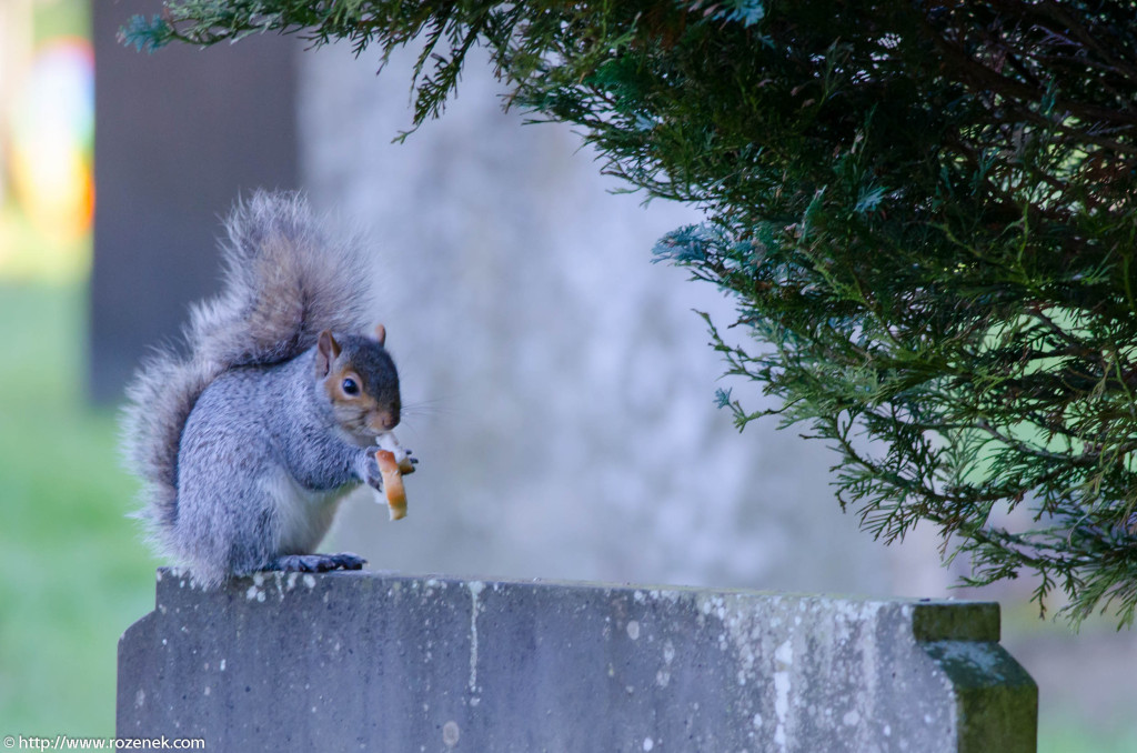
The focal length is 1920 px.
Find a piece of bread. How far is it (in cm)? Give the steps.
Position in the image: (392, 483)
Edges: (383, 450), (400, 516)
Apparent span = sqrt((400 - 383)^2 + (516 - 450)^2) = 68 px
Real span: about 3.9 cm
Depth = focal length * real span / apparent span = 1920 * 3.9 / 68 = 110.1 cm
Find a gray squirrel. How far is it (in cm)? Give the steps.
Position in the image: (263, 403)
Edges: (215, 583), (307, 204)
Apparent span = sqrt((307 - 215)^2 + (583 - 204)^2) = 390 px
Real span: about 24.0 cm
Depth = focal length * real span / apparent span = 1920 * 24.0 / 390 = 118.2 cm
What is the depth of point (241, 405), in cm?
117.7
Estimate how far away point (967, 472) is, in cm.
98.5
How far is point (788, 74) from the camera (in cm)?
89.5
